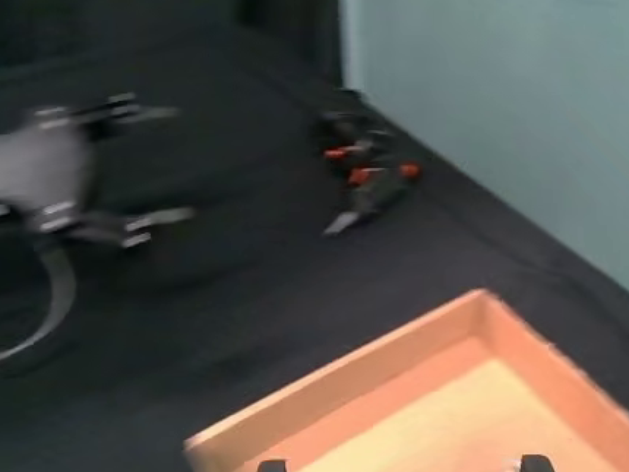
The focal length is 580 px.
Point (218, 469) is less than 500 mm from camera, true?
yes
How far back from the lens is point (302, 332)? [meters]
0.392 m
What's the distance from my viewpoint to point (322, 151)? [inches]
22.0 in
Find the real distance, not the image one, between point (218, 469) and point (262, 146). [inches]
13.2 in
